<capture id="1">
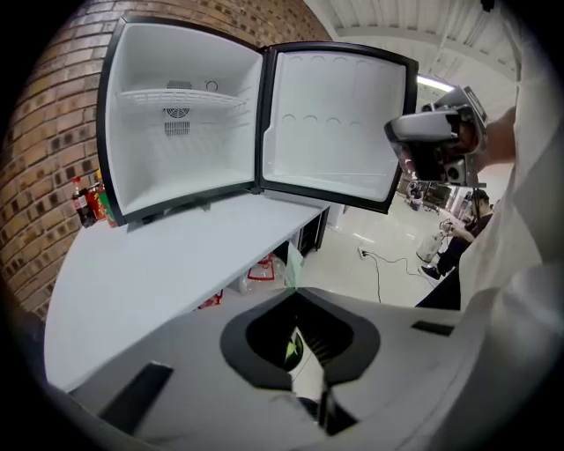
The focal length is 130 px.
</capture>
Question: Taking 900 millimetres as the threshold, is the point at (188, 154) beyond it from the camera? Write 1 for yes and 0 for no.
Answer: 0

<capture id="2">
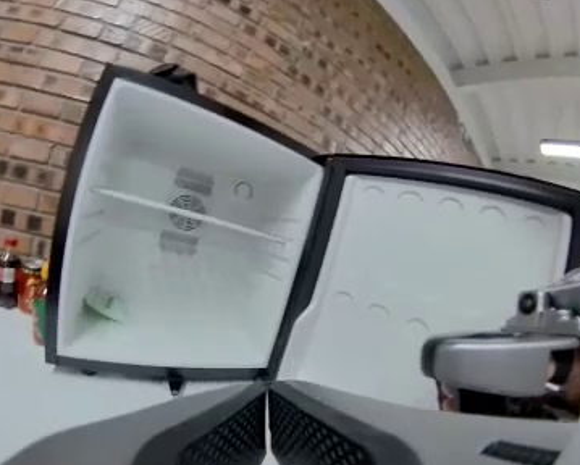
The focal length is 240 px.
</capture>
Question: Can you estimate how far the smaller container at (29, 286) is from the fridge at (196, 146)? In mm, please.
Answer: 476

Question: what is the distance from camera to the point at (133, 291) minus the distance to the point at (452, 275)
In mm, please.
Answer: 191

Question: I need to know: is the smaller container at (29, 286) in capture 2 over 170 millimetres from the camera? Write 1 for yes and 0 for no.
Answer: 1

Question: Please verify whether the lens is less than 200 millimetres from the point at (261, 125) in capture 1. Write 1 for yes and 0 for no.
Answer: 0

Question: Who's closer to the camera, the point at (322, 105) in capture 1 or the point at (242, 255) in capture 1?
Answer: point at (242, 255) in capture 1

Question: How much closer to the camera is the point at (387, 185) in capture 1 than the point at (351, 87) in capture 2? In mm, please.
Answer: 789

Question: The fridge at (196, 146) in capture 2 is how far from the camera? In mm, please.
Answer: 444

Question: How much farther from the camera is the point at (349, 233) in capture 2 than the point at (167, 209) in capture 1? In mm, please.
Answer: 129

